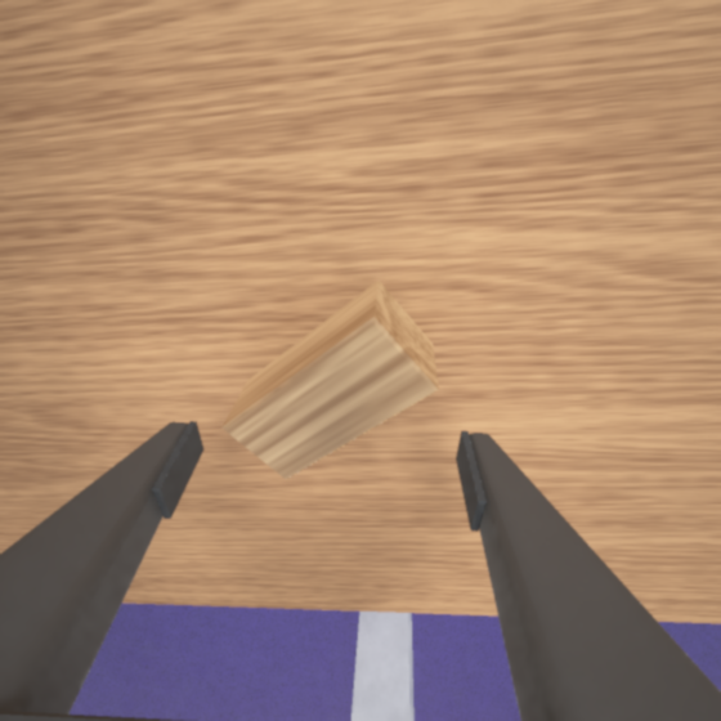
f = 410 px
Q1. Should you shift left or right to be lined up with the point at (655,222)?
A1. right

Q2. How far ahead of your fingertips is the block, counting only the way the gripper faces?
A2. 0.018 meters

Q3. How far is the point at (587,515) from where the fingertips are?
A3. 0.139 meters

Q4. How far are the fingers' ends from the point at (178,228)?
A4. 0.082 meters

